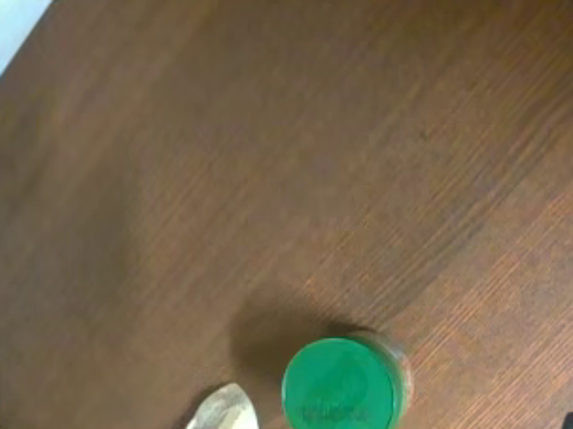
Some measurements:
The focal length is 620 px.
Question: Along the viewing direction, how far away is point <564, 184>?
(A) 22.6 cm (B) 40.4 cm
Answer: (B)

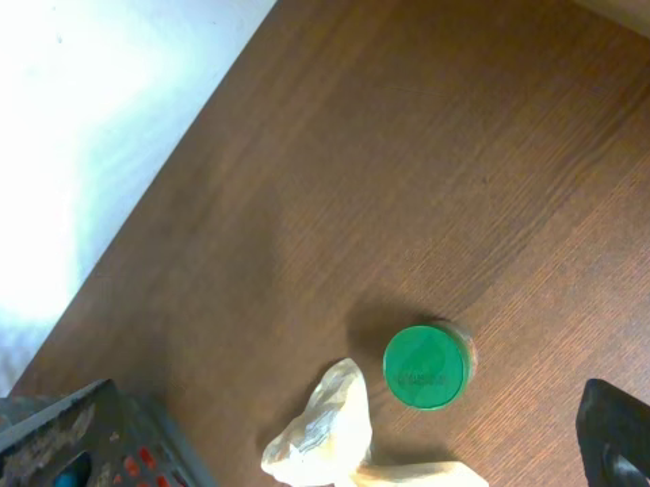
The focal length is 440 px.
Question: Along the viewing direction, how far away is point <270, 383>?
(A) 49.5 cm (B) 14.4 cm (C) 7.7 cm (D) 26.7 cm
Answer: (A)

